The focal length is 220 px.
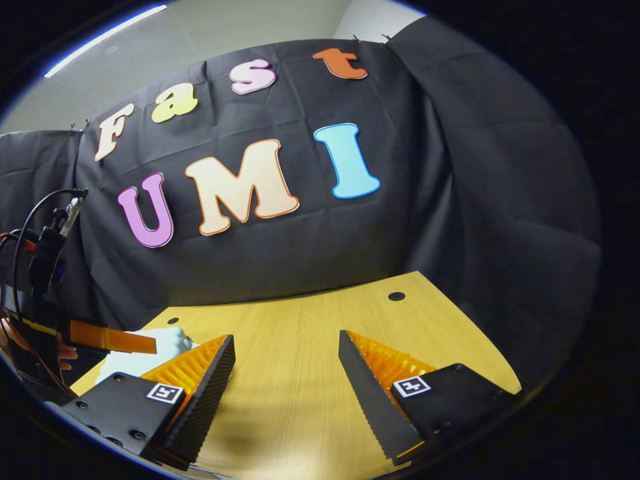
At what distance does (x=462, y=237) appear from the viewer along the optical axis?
73.1 centimetres

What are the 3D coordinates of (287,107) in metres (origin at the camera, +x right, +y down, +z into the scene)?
(-0.095, -0.571, 0.650)

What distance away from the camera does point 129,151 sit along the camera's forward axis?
1.928 ft

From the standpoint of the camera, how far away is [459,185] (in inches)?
26.97

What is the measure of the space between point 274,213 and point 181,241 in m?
0.375

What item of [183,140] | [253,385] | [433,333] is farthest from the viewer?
[183,140]

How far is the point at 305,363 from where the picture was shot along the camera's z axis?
0.418 meters

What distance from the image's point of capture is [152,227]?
2.107 feet

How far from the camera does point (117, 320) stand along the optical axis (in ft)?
1.999

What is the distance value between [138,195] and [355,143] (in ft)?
2.885

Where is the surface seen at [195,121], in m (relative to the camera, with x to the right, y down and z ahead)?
(-0.473, -0.560, 0.619)

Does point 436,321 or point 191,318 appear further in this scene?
point 191,318

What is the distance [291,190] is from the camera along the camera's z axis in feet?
2.235

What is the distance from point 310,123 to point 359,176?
280 millimetres

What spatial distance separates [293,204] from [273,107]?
0.450m

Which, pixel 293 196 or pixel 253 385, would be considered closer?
pixel 253 385

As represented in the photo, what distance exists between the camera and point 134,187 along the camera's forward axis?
1.999 feet

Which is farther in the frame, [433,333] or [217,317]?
[217,317]

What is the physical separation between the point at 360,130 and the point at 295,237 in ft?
1.632

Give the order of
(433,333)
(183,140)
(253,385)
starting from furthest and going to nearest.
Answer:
1. (183,140)
2. (433,333)
3. (253,385)

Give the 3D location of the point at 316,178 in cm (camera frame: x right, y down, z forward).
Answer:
(-0.7, -23.2, 68.0)

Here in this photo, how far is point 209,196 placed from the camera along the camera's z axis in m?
0.658

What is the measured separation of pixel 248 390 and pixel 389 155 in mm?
887
